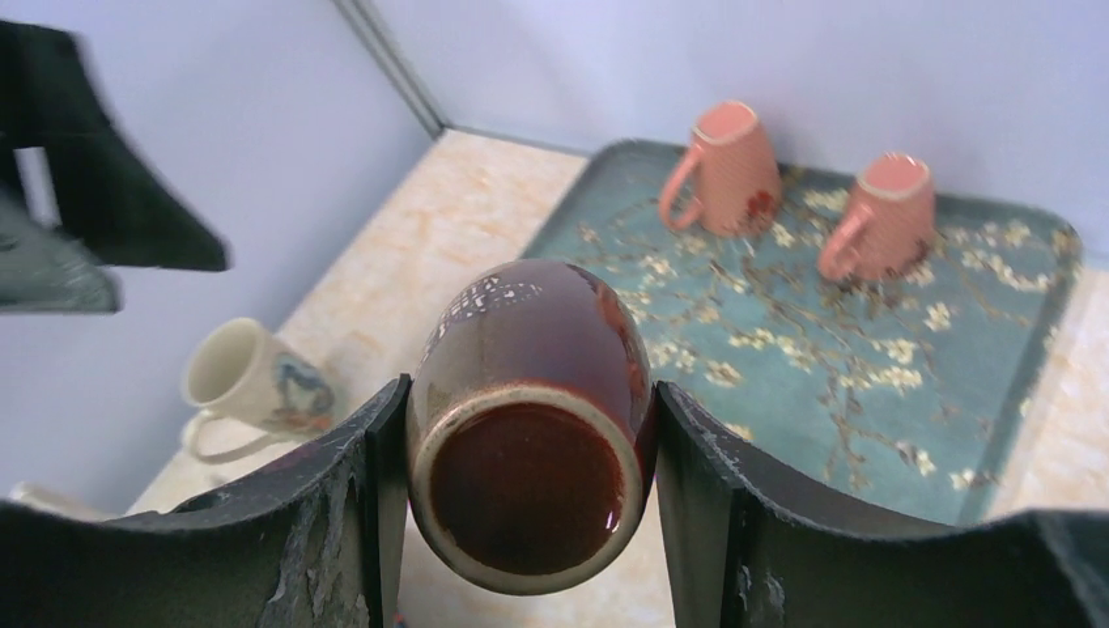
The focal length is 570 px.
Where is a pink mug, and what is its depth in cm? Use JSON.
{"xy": [879, 242], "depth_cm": 42.7}
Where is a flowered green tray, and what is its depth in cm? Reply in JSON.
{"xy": [867, 376], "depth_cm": 42.8}
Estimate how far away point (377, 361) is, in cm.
64.7
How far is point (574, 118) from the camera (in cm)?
68.7
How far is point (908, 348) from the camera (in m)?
0.43
